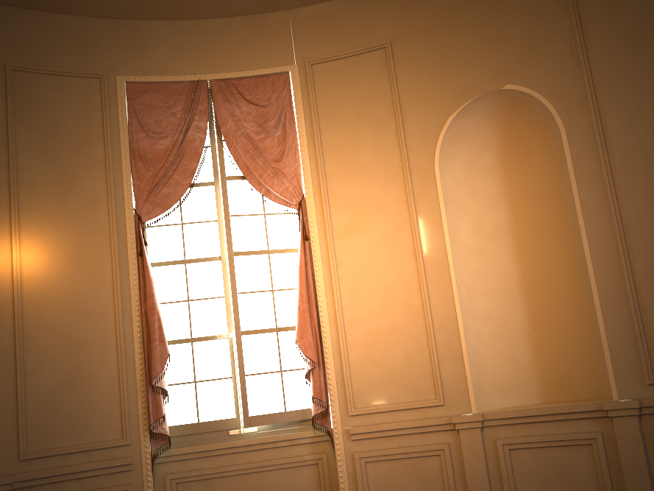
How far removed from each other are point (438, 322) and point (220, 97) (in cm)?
247

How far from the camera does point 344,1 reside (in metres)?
5.35

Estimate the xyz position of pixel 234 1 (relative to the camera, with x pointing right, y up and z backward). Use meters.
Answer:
(-0.73, 1.93, -5.25)

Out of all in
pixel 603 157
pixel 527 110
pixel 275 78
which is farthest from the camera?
pixel 275 78

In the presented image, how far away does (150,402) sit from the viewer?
4575mm

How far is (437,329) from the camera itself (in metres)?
4.67

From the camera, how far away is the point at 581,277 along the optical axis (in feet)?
14.9

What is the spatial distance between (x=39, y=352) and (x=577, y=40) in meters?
4.20

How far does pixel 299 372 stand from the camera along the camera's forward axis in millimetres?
5017

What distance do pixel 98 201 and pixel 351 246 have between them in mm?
1916

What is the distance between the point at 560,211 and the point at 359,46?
2.03 meters

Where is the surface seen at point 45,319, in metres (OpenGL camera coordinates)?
(-1.96, -0.52, -4.55)

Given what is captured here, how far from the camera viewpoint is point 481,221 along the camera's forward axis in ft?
16.4

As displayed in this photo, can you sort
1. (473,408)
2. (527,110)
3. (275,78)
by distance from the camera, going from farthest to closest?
(275,78), (527,110), (473,408)

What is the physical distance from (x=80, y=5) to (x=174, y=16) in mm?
708

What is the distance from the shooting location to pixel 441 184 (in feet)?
15.8

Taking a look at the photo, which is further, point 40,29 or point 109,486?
point 40,29

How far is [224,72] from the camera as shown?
210 inches

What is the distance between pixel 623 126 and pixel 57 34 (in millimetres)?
4142

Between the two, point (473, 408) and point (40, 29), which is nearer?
point (473, 408)

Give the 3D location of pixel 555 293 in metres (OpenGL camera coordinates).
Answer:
(1.67, -0.35, -4.75)

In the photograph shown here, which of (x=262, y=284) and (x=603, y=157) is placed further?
(x=262, y=284)

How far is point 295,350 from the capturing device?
505 cm
